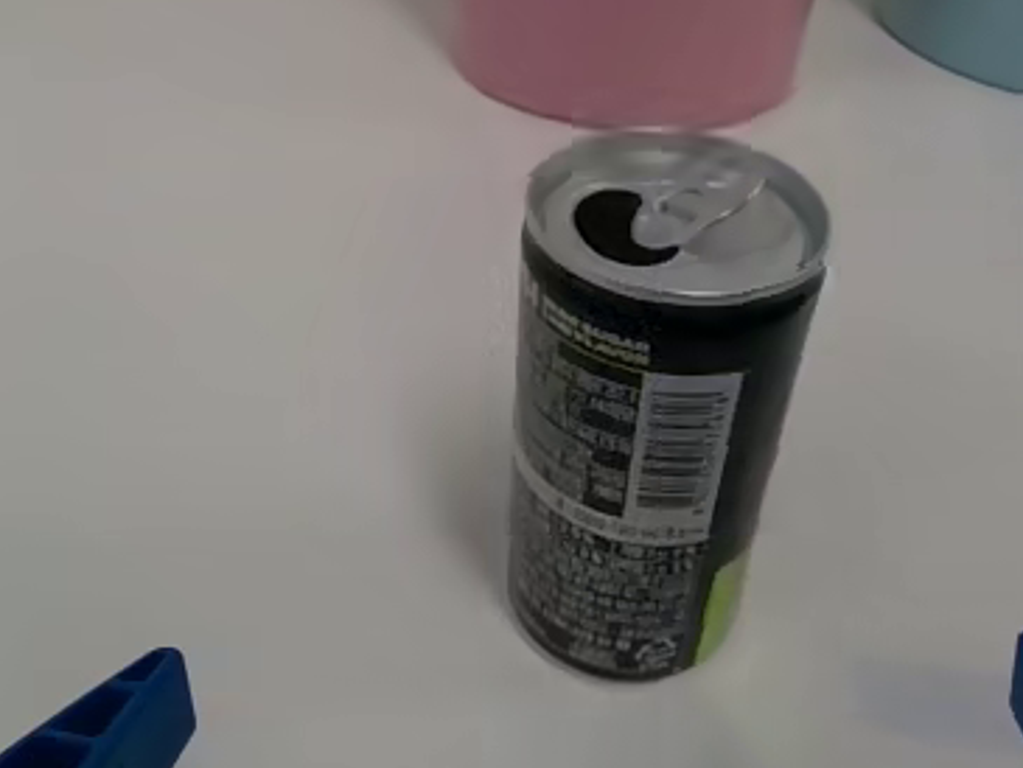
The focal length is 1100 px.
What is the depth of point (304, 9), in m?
0.491
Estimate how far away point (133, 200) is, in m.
0.365
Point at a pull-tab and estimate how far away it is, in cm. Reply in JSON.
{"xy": [685, 208], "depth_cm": 19.2}
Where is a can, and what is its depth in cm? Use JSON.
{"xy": [660, 320], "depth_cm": 17.1}
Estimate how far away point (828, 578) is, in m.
0.256
